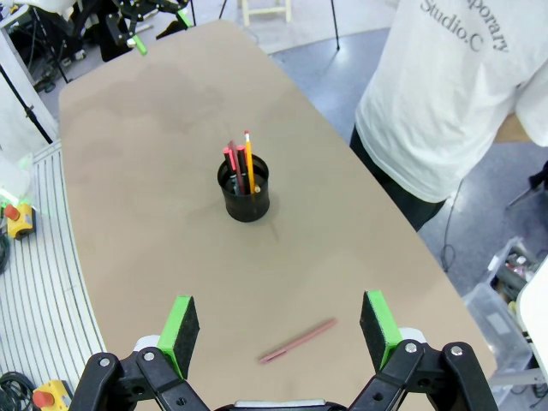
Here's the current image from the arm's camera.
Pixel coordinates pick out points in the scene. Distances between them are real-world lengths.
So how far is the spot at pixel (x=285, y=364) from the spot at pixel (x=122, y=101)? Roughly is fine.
72 cm

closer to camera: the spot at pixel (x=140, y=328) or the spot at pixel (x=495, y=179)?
The spot at pixel (x=140, y=328)

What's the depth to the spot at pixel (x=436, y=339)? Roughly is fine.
46 cm

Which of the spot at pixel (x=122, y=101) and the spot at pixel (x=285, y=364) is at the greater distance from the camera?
The spot at pixel (x=122, y=101)

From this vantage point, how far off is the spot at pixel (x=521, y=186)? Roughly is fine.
171 cm

